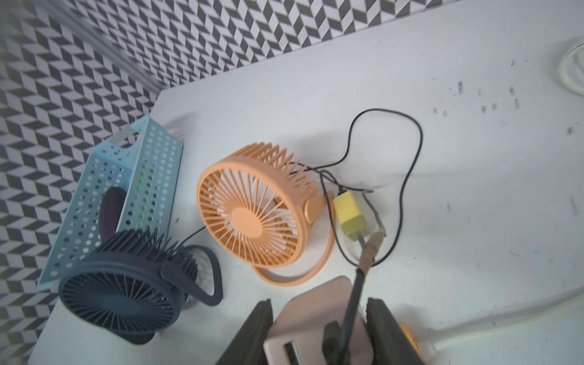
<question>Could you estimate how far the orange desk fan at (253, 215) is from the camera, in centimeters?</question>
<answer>Roughly 20.8 cm.</answer>
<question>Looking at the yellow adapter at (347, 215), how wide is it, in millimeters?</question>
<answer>Roughly 26 mm.</answer>
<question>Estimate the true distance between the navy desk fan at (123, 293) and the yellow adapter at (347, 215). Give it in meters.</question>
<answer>Roughly 0.272 m.</answer>
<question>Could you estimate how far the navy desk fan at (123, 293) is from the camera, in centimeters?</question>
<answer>Roughly 23.6 cm.</answer>
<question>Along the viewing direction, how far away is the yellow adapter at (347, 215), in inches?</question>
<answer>Roughly 8.9 in.</answer>
